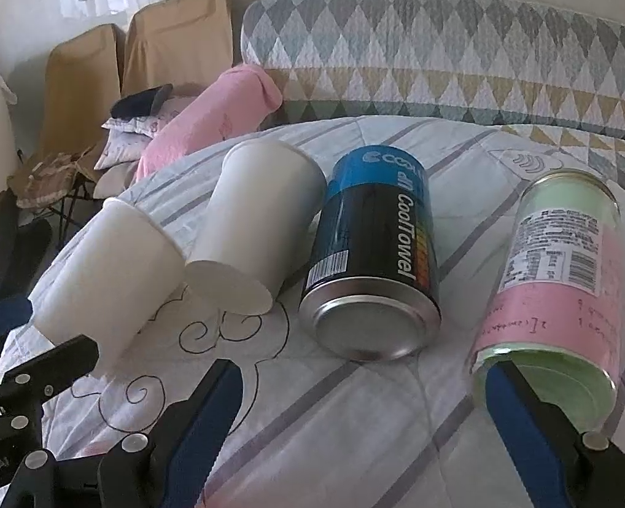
Q1. Let me know the depth of the spot at (514, 120). In millimeters, please. No need to be exact. Spell it out.
A1. One thousand sixty-two millimetres.

Q2. Of the spot at (483, 362) and the spot at (86, 93), which has the smaller depth?
A2. The spot at (483, 362).

Q3. The spot at (123, 285): less than 300 millimetres from camera? Answer yes or no.
A3. Yes.

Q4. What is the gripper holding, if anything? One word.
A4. Nothing

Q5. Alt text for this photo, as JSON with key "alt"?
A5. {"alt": "Two white cups and two cans lying on a patterned cloth, with black and blue gripper fingers in front"}

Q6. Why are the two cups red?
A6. They aren't red; they're white.

Q7. Tell me which of the cloth near (369, 462) and the point near (455, 50) is more distant from the lens.
A7. The point near (455, 50).

